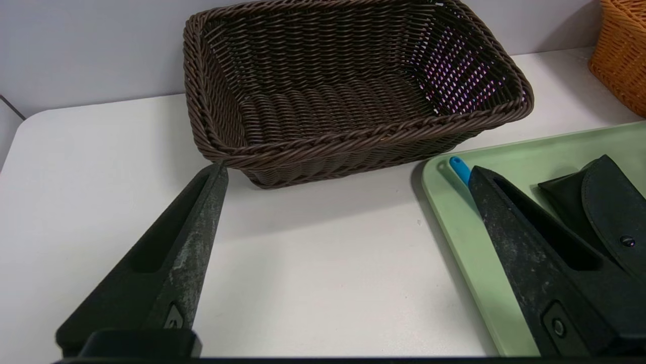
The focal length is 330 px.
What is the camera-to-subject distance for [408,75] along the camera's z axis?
16.71 inches

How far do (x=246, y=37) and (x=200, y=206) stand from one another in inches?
12.29

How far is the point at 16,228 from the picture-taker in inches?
12.09

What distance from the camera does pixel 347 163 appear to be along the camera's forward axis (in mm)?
319

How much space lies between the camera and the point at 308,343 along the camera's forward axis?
261 mm

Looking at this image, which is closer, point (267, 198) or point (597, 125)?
point (267, 198)

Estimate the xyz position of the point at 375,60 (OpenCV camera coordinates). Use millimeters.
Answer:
(67, -156, 411)

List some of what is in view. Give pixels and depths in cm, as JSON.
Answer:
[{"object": "tray", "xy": [453, 202], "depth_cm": 33.5}, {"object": "dark brown basket", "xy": [354, 136], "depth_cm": 25.2}]

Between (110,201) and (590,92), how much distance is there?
61.5cm

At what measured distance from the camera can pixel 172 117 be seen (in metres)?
0.392

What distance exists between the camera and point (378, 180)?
0.350m

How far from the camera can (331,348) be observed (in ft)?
0.852

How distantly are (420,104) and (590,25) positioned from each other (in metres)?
0.307

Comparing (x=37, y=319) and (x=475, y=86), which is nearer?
(x=37, y=319)

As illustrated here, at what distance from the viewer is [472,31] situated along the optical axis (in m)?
0.337

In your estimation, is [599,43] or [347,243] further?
[599,43]

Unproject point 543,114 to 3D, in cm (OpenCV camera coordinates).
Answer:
(28.6, -9.1, 41.7)

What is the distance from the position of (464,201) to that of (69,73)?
0.452 metres
